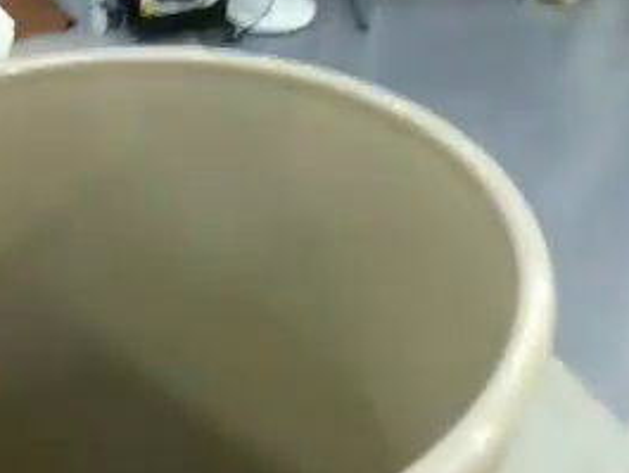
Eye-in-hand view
> Give me the depth of point (x=544, y=39).
From the look of it, point (x=544, y=39) is 3.40 m from the camera.
> What's the depth to point (x=309, y=43)?
From the viewpoint of this photo, point (x=309, y=43) is 3.09 m away.
> Checking: how far is point (x=539, y=27) from my camera right now?
From where the picture was taken, point (x=539, y=27) is about 3.50 m away.
> does the camera sit more than 1 m from point (x=627, y=386)
Write 1 for yes and 0 for no.
1
> From the camera, how far is point (x=274, y=34)?
The distance from the camera to point (x=274, y=34) is 3.11 m.
> Is the gap between the camera and point (x=618, y=167) smaller than 6 m? Write 1 for yes and 0 for no.
1
